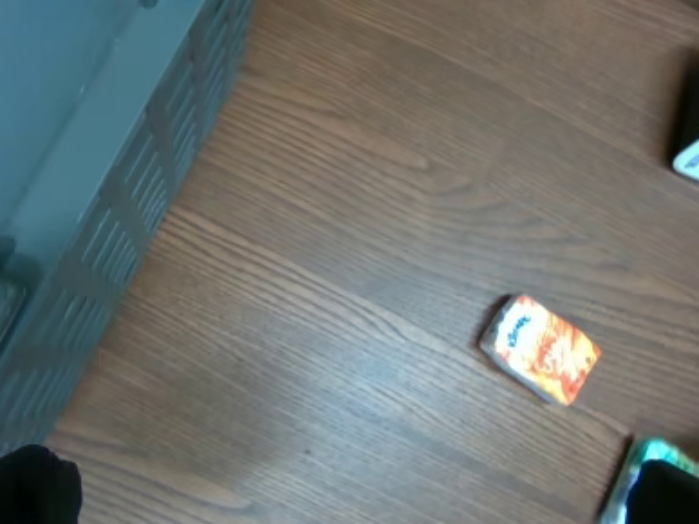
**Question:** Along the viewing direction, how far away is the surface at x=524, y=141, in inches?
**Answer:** 18.9 inches

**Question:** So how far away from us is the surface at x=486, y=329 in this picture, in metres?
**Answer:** 0.443 metres

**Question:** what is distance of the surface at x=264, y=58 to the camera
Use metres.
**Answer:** 0.456 metres

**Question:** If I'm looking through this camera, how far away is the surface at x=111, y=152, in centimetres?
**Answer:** 19.7 centimetres

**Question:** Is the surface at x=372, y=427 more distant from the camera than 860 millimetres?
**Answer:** no

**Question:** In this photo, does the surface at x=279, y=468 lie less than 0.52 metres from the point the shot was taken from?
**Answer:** yes

